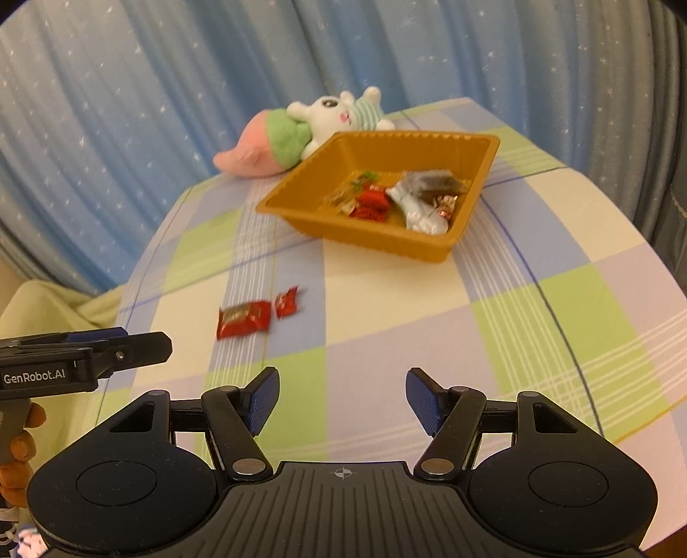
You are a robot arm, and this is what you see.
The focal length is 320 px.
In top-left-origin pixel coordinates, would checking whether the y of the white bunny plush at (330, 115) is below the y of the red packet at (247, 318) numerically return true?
Yes
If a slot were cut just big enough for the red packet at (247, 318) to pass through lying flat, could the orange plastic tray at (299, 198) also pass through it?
No
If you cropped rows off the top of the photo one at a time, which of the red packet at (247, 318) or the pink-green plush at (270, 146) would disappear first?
The pink-green plush
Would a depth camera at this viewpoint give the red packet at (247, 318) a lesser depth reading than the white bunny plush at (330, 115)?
Yes
